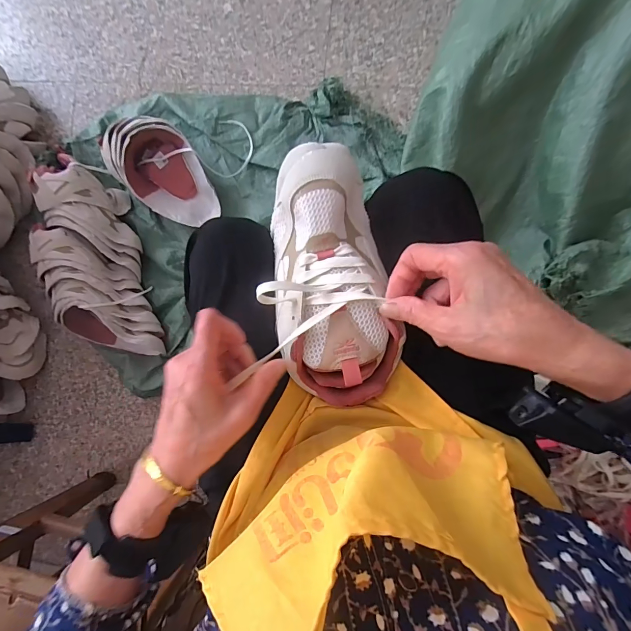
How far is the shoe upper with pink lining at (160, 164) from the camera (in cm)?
80.5
